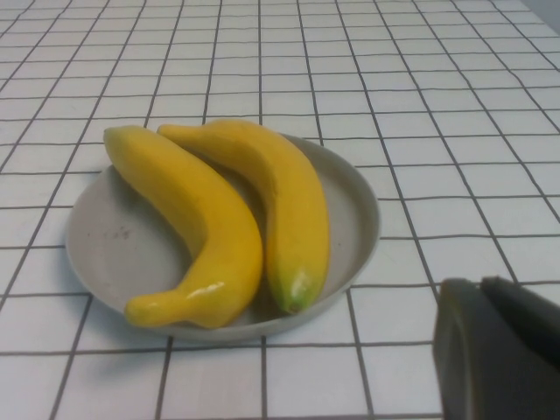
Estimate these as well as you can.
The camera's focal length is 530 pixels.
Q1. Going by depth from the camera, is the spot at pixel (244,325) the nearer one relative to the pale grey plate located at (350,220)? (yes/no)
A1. Yes.

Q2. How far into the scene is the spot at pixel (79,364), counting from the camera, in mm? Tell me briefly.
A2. The estimated depth of the spot at pixel (79,364) from the camera is 262 millimeters.

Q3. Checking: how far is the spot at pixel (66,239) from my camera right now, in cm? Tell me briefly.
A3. From the lens, the spot at pixel (66,239) is about 31.0 centimeters away.

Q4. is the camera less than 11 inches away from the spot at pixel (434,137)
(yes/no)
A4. No.

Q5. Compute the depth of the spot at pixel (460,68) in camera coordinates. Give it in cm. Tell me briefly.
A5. The range from the camera to the spot at pixel (460,68) is 52.5 centimeters.

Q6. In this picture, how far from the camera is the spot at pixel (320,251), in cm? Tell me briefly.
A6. In this image, the depth of the spot at pixel (320,251) is roughly 26.6 centimeters.

